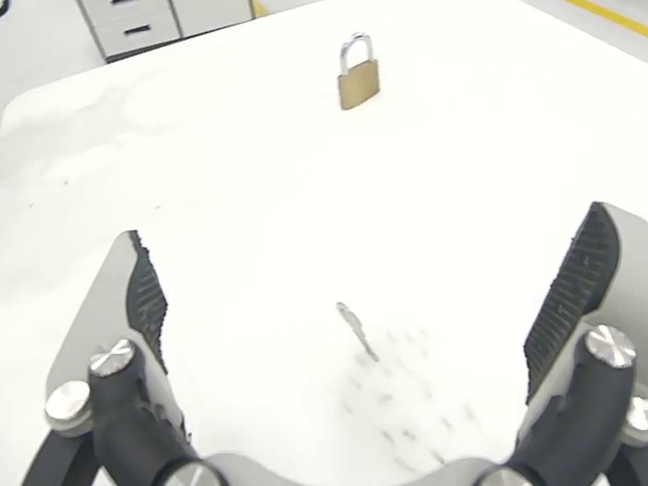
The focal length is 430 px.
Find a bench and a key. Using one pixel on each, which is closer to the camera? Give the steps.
Bench: at (202, 158), depth: about 37.2 cm
Key: at (356, 329), depth: about 24.2 cm
Comparison: 24.2 < 37.2
Answer: key
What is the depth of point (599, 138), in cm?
33.7
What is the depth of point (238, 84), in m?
0.454
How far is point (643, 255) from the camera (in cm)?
8.2
